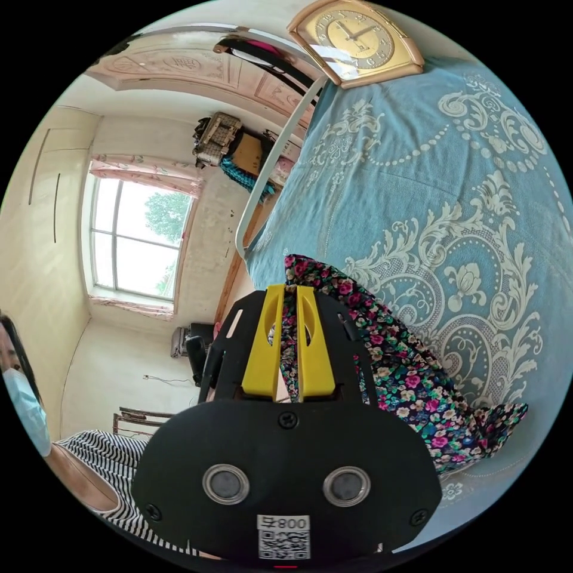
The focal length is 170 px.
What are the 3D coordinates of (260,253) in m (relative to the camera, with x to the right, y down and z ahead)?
(-0.125, -0.169, 0.720)

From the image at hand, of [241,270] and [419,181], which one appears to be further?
[241,270]

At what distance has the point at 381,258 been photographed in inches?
10.74

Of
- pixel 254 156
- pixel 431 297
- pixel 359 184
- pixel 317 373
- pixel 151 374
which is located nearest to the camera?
pixel 317 373

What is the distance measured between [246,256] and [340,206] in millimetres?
547

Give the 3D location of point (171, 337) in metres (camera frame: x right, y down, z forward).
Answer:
(-3.191, 1.229, 3.797)

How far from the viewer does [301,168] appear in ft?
1.840

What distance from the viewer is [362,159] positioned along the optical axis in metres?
0.320

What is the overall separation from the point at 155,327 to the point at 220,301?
1957mm

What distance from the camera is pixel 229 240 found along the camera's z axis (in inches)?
121.75

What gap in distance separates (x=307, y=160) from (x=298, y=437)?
2.441 feet

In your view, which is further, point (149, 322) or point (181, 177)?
point (149, 322)

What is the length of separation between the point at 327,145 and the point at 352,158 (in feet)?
0.593

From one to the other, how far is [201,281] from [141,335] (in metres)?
2.386

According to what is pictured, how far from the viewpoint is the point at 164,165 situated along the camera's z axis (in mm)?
1786

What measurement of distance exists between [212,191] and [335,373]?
323.8cm

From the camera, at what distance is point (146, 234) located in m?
2.480

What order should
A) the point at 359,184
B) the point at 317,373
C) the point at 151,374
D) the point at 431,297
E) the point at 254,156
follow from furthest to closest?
1. the point at 151,374
2. the point at 254,156
3. the point at 359,184
4. the point at 431,297
5. the point at 317,373

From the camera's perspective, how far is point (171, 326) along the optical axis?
3.675 m

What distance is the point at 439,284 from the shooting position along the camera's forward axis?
18.4 cm

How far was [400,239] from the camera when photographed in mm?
244

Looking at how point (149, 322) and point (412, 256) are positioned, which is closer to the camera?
point (412, 256)

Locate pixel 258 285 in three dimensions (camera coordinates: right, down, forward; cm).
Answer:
(-12.5, -2.8, 67.4)
